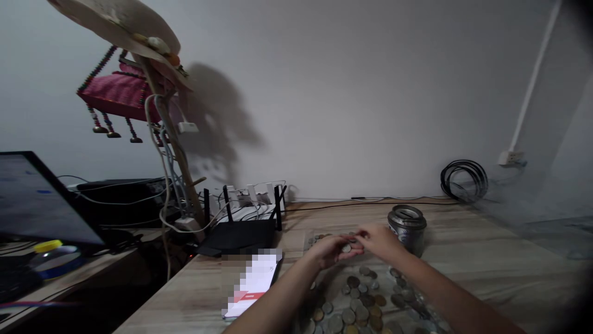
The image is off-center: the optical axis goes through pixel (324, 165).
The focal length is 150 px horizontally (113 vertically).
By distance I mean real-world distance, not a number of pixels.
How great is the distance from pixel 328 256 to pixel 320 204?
1.347ft

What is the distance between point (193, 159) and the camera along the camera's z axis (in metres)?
0.697

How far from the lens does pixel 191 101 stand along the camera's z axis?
580mm

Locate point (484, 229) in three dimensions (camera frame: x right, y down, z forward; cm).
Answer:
(54.7, 29.0, 50.2)

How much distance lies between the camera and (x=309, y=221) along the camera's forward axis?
584mm

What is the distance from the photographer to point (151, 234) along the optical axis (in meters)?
0.571

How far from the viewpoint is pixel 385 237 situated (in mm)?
297

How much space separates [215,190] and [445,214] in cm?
111.0

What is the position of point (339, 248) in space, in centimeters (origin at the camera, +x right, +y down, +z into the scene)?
(3.4, 26.8, 35.8)

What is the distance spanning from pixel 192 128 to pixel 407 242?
852mm

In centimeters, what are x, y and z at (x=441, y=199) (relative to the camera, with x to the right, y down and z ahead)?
(59.1, 22.7, 74.6)

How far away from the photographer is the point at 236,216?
0.586 meters

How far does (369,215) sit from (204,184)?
0.829 meters

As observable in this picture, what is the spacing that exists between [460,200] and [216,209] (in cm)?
110.6

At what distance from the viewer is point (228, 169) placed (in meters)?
0.728

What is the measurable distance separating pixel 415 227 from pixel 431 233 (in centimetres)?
19.9

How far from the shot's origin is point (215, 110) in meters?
0.610

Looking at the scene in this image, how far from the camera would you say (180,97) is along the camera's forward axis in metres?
0.580
